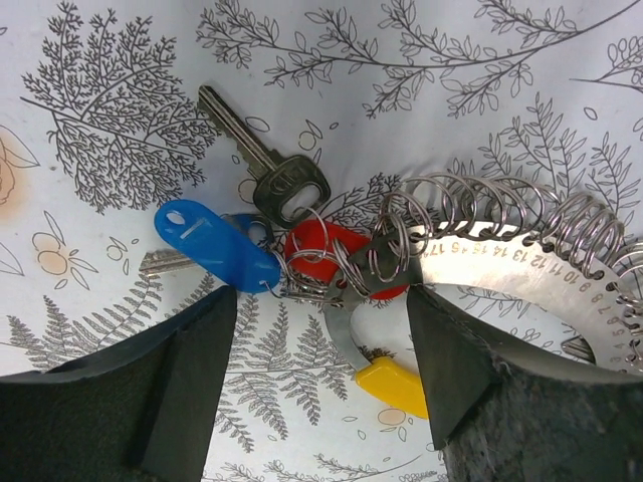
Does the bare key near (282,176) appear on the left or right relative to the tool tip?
left
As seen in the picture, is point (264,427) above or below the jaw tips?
below
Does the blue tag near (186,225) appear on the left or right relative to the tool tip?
left
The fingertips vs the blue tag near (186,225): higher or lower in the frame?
lower
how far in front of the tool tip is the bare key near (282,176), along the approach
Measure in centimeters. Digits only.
2.0
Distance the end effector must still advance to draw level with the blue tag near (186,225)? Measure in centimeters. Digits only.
0.7
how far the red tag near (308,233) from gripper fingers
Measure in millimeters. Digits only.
25
